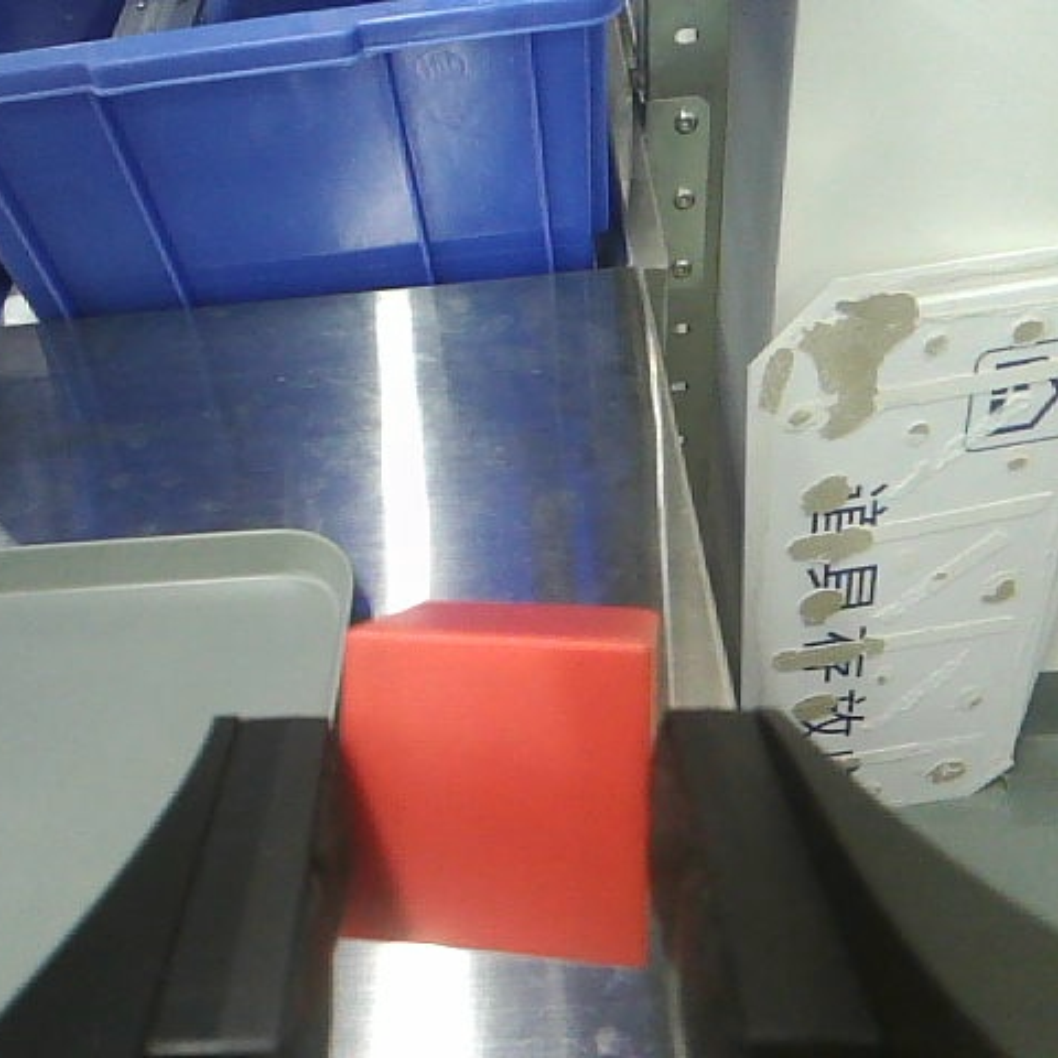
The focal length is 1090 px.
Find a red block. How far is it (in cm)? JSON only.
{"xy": [497, 772], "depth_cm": 11.0}
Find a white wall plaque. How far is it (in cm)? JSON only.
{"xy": [937, 508], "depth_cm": 96.5}
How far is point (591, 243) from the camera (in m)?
0.606
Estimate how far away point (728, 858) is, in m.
0.091
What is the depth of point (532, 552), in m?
0.423
